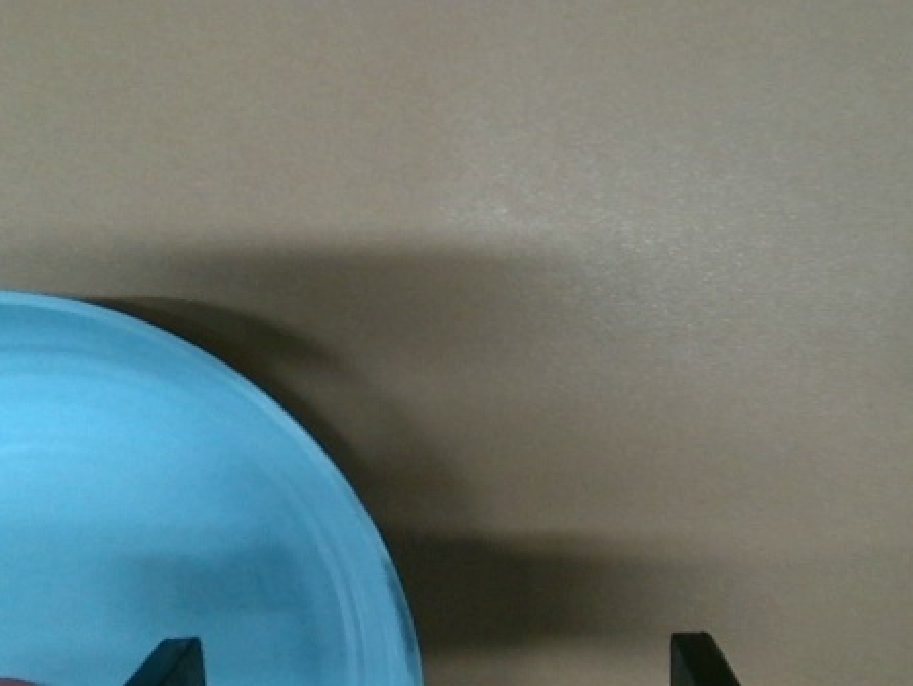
If I'm looking through this camera, how far away is the blue plate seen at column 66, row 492? Report lengths in mm. Roughly is fine. Number only.

203

Up or down, and how much, to bring the fingers in line with the blue plate in the wrist camera picture? Report lengths in mm. Roughly is fine. Number only. Positive means down.

-20

How should I move, left or right, to get my gripper in line with the blue plate?

left

